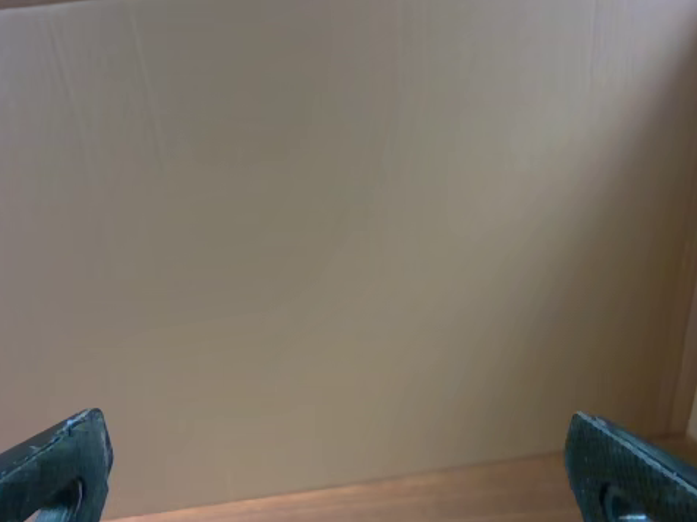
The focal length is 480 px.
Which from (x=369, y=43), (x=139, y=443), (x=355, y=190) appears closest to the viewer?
(x=369, y=43)

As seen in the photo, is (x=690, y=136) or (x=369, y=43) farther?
(x=690, y=136)

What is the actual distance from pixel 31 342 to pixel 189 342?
0.709 feet

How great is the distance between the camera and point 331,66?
1.815ft

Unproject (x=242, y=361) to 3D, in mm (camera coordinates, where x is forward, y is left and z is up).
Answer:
(689, 154, -146)

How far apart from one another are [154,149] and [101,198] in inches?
3.69

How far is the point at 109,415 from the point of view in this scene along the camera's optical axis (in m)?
0.71

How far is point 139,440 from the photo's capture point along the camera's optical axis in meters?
0.73

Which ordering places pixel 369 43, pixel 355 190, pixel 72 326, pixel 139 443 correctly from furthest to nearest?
pixel 139 443 > pixel 72 326 > pixel 355 190 > pixel 369 43

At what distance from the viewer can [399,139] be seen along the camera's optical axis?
0.59 metres

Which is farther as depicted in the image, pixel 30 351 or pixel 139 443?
pixel 139 443

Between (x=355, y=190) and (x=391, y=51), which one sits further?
(x=355, y=190)

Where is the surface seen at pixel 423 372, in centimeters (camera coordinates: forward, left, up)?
(71.9, -11.4, -16.8)

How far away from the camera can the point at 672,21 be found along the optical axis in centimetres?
56.3

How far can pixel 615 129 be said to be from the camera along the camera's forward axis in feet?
1.99

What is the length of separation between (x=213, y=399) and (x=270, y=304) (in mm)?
182

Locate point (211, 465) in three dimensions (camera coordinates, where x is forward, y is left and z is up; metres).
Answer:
(0.755, 0.218, -0.327)

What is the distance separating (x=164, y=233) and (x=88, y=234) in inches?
3.77

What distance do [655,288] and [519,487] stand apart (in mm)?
369

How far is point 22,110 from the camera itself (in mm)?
547

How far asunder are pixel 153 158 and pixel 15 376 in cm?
38.7

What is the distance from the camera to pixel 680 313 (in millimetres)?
716

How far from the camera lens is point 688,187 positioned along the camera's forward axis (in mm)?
642
